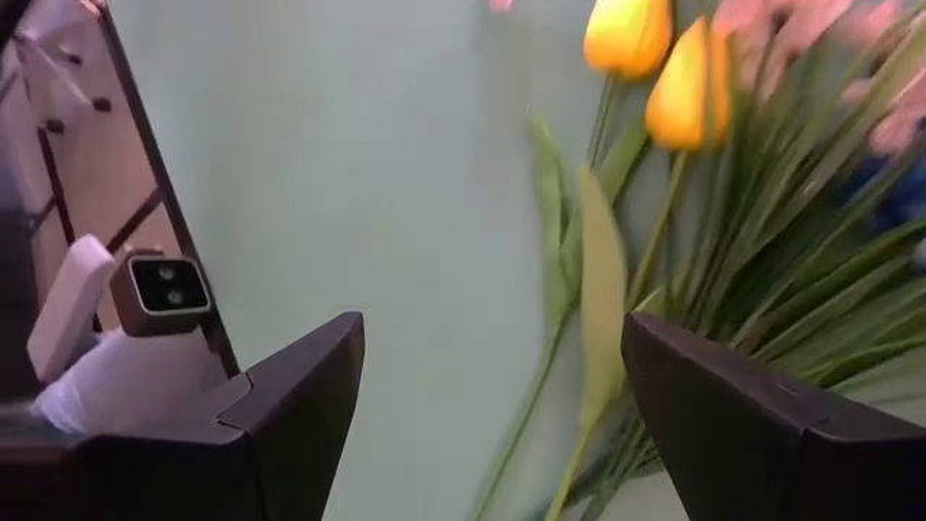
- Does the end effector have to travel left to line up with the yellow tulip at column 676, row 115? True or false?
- False
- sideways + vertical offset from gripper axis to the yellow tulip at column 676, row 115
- 2.7 in right; 1.7 in up
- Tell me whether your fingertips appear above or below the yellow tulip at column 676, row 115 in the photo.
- Below
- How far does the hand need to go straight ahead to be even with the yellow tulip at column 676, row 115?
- Approximately 3.3 in
